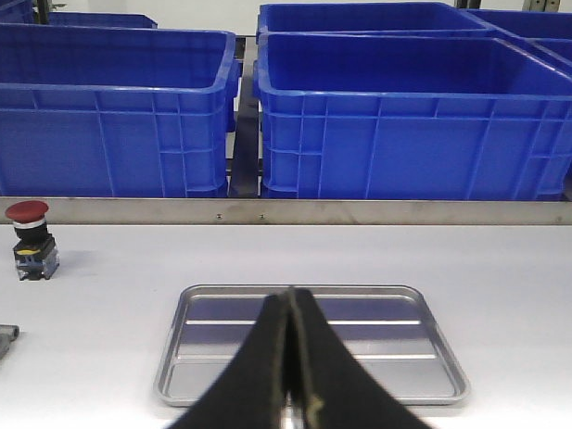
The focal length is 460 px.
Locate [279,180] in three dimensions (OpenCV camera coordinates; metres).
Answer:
(-0.009, -0.045, 0.599)

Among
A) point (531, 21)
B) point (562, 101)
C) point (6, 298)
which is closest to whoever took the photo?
point (6, 298)

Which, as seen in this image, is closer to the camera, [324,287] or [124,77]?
[324,287]

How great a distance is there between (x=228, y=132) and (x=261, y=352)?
29.25 inches

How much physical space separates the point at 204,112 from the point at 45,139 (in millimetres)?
194

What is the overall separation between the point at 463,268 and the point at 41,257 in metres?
0.46

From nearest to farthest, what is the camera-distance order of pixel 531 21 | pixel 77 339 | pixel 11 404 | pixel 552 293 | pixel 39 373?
pixel 11 404 → pixel 39 373 → pixel 77 339 → pixel 552 293 → pixel 531 21

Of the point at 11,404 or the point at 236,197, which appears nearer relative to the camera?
the point at 11,404

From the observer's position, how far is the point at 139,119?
53.8 centimetres

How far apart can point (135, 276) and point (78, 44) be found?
494 millimetres

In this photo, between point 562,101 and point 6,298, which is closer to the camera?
point 6,298

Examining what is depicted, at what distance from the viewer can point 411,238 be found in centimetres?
58.6

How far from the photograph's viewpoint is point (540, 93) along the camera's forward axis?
0.68 metres

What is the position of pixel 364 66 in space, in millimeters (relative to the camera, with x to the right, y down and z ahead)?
(144, -271, 830)

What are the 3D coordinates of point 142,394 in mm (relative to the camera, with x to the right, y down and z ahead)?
(-108, 135, 348)

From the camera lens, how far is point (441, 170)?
0.60m

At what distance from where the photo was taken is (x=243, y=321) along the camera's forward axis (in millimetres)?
424

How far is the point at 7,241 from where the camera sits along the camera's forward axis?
548 mm

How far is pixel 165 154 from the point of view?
1.859 feet

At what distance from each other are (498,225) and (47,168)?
59.1 centimetres

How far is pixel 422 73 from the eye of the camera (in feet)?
2.76

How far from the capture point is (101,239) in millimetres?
561

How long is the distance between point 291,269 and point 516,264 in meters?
0.26
